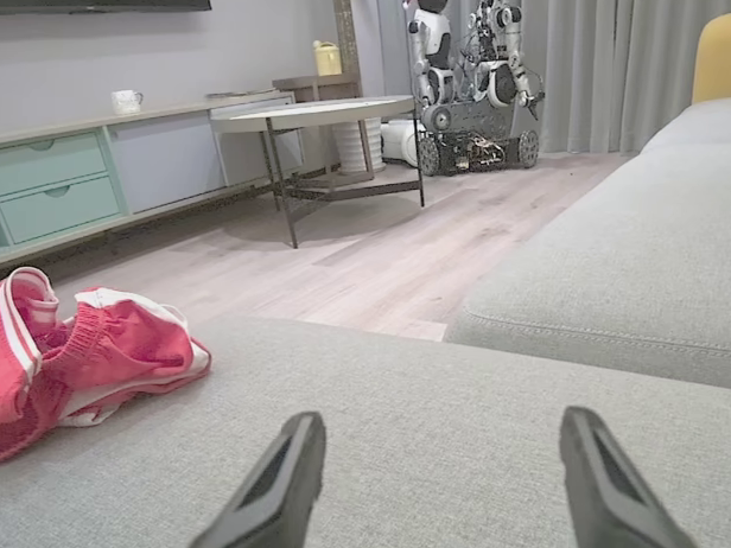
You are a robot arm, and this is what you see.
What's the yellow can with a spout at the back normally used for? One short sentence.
It's normally used for watering plants.
Give me the depth of the surface at (x=504, y=75). No need to be exact. Spell it out.
Eleven feet.
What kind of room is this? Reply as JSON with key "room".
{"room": "living room"}
is the garment at (x=31, y=381) behind the surface at (x=496, y=42) depth-wise
No.
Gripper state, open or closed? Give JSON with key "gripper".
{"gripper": "open"}
